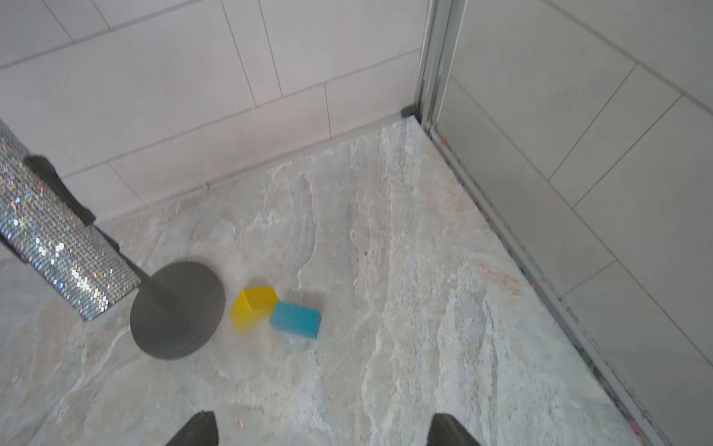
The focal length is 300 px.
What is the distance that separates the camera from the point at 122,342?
323 mm

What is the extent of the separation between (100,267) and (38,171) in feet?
0.199

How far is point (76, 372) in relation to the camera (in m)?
0.306

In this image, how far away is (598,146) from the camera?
304mm

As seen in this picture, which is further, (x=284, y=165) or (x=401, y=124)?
(x=401, y=124)

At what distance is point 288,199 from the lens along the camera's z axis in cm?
42.2

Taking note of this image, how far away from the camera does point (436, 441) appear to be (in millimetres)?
86

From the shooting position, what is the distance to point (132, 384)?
0.299m

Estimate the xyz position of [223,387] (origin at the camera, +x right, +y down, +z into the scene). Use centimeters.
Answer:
(-14.2, 16.4, 29.6)

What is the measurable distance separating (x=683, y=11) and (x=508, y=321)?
0.249 meters

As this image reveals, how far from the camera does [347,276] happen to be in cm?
35.9

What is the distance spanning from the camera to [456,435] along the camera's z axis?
79 mm

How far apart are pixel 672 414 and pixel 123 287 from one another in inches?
18.64

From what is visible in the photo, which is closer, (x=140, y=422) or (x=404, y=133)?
(x=140, y=422)

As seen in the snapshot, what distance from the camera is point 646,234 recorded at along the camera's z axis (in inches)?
11.19

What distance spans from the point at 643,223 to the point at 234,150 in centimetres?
46.2

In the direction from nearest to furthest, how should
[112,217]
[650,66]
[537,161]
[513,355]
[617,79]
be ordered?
[650,66] < [617,79] < [513,355] < [537,161] < [112,217]

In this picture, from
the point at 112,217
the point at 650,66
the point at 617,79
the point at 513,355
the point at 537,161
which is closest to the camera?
the point at 650,66

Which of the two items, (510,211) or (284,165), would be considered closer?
(510,211)

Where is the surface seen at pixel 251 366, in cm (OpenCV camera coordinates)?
(-11.5, 14.6, 30.8)

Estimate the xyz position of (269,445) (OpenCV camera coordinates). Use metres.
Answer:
(-0.085, 0.201, 0.270)

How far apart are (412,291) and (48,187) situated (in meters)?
0.321

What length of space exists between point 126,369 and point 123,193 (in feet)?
0.770
